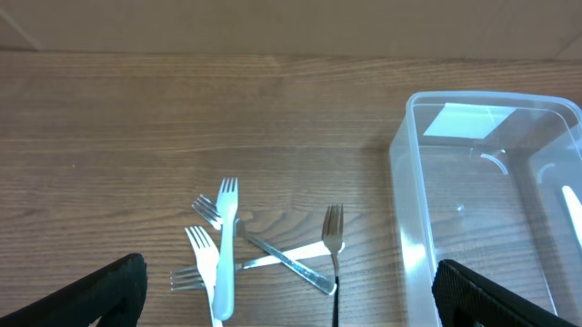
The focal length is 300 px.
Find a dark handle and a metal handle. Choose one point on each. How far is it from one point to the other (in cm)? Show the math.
Dark handle: pixel (336, 298), depth ≈ 32.1 cm
Metal handle: pixel (322, 282), depth ≈ 32.7 cm
Offset in the image plane ≈ 2.1 cm
Depth offset = 32.7 - 32.1 = 0.6 cm
Total distance = √(offset in the image plane² + depth offset²) = √(2.1² + 0.6²) = 2.2 cm
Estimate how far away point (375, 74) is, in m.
0.46
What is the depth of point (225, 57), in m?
0.47
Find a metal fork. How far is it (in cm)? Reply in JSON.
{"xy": [332, 234], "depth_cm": 35.1}
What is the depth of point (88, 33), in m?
0.43
